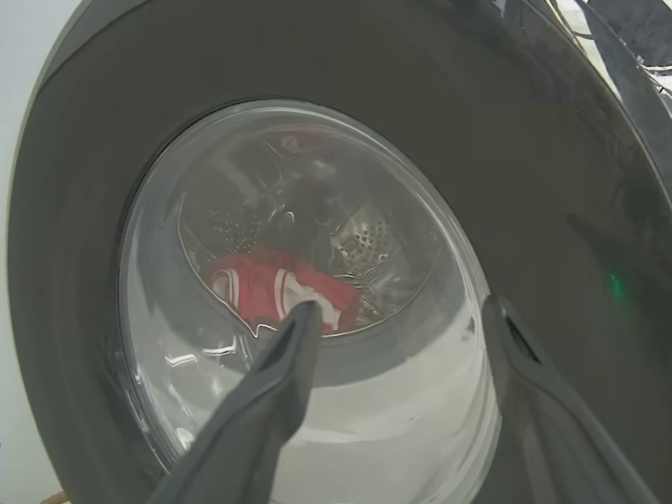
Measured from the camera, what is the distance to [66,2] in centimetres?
27.4

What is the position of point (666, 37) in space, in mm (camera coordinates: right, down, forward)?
(281, -186, 295)

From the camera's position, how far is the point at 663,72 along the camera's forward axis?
1.000ft

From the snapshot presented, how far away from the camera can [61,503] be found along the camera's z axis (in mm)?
440

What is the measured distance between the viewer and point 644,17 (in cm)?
28.8

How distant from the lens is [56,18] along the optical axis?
0.915 ft

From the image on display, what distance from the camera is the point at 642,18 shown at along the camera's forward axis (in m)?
0.289

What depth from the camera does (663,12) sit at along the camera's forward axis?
287 mm

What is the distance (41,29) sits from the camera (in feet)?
0.923

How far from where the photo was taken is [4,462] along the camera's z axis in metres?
0.462
